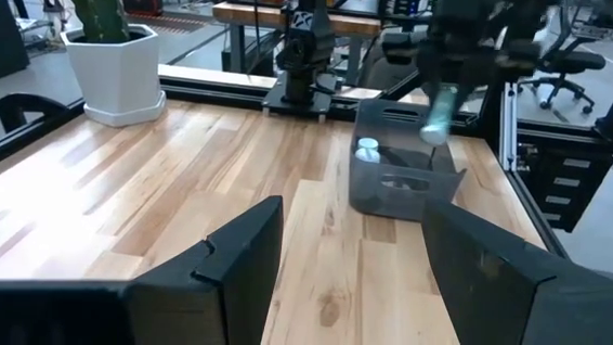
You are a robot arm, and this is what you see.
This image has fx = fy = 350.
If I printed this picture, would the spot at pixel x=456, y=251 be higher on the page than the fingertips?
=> No.
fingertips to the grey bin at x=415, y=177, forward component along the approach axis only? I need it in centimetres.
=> 27.8 cm.
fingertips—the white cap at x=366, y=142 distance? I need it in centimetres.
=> 36.6 cm in a straight line.
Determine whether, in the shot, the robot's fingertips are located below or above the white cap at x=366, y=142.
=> In the shot, the robot's fingertips are below the white cap at x=366, y=142.
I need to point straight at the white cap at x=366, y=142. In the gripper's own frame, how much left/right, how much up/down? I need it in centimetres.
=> Shift 4.1 cm right and 9.3 cm down.
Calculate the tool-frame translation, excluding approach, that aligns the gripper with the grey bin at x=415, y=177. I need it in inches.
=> The gripper should go 3.6 in right and 4.4 in down.
